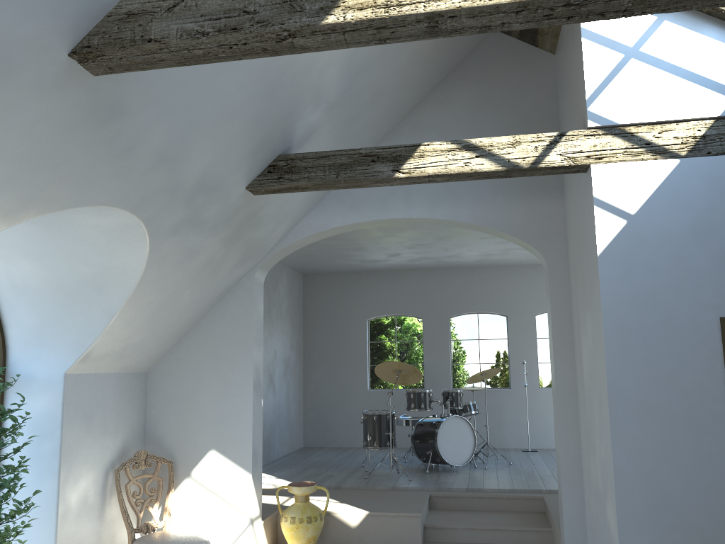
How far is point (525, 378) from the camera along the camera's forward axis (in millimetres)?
9804

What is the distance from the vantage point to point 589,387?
446cm

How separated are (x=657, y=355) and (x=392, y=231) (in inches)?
165

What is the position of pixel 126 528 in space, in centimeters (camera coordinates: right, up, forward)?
(-190, -206, 506)

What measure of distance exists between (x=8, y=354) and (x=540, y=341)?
25.7ft

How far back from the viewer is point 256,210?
487 centimetres

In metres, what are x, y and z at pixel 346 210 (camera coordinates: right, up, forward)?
(-0.14, 0.55, 5.63)

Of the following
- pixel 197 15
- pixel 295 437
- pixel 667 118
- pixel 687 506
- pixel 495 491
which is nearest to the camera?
pixel 197 15

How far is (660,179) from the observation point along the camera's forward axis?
12.9ft

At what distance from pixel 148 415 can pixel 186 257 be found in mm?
1883

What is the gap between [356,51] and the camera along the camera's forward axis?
417 centimetres

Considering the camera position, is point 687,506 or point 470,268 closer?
point 687,506

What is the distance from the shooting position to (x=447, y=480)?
23.9 ft

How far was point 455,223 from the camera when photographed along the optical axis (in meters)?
5.54

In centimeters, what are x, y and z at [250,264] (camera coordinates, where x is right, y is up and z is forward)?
(-100, 7, 561)

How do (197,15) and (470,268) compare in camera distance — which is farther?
(470,268)

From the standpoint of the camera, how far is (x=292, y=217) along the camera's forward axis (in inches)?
216

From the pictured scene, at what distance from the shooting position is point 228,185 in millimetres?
4282

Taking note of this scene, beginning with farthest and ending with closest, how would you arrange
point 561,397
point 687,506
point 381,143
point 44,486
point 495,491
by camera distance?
point 495,491, point 381,143, point 561,397, point 44,486, point 687,506

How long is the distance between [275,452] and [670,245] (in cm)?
676

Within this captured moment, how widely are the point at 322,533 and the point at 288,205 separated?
313cm

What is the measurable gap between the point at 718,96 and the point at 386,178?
7.06 ft

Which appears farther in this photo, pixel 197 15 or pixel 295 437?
pixel 295 437
